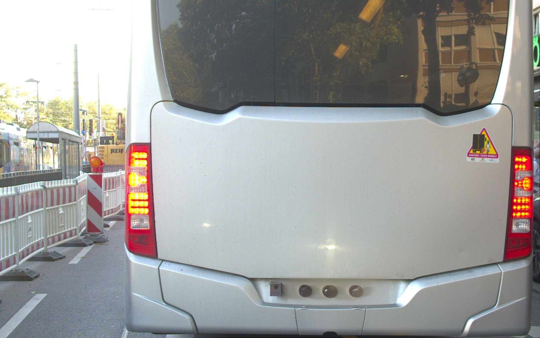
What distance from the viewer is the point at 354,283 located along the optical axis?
18.6ft

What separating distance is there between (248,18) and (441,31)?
115 centimetres

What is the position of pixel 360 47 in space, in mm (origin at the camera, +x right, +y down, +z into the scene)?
(547, -692, 5695)

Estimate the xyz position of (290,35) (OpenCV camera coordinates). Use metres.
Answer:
(0.13, -0.76, 5.66)

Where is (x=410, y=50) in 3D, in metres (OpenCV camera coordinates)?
(0.84, -0.67, 5.69)

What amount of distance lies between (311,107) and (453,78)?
2.80 ft

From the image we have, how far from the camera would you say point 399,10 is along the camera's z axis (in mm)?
5714

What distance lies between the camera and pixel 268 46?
566 centimetres

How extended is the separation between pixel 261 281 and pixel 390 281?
0.76 meters

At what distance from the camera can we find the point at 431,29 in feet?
18.7

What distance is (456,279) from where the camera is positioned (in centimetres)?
571

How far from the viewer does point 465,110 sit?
18.8 ft

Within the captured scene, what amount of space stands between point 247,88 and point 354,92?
0.63m

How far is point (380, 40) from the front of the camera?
18.8 ft

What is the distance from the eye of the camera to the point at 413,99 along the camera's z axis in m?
5.69

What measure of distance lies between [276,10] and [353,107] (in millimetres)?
722

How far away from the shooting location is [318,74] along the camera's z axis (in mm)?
5701

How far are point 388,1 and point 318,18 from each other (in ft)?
1.40
